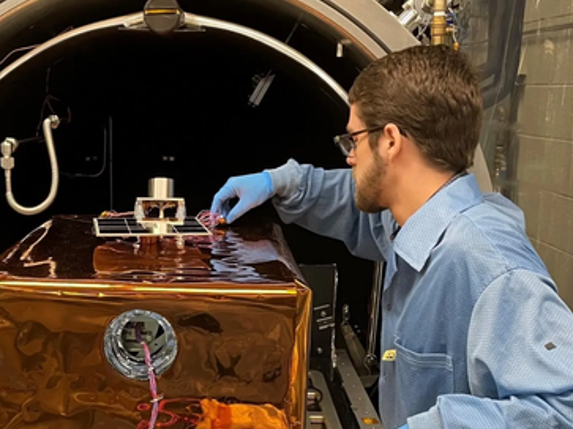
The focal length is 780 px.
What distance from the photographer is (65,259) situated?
104 cm

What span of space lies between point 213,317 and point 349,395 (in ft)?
2.04

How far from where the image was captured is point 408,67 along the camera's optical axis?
53.0 inches

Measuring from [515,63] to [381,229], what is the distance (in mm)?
542

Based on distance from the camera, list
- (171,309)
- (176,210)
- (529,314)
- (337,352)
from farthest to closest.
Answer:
1. (337,352)
2. (176,210)
3. (529,314)
4. (171,309)

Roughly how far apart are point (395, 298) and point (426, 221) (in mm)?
176

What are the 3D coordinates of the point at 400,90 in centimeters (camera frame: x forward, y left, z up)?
(133, -18, 20)

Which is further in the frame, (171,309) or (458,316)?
(458,316)

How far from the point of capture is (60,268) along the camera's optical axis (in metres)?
0.98

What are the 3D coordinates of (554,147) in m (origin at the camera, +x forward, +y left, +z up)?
(1.88, -0.59, 0.15)

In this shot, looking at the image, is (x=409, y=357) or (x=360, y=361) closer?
(x=409, y=357)

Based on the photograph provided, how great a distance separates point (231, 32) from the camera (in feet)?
4.98

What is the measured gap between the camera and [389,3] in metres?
2.32

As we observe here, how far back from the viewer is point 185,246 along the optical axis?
1191 mm

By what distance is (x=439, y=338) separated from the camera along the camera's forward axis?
1.26 meters

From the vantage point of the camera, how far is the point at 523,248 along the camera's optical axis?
4.02 ft

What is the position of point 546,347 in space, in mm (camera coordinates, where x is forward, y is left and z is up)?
(1082, -332, -175)

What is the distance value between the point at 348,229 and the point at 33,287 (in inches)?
36.4

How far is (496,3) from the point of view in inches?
75.7

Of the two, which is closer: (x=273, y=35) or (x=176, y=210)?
(x=176, y=210)

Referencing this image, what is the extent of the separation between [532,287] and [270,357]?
0.39 m

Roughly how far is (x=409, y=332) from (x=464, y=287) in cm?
13

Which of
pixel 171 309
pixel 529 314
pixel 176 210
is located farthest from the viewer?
pixel 176 210
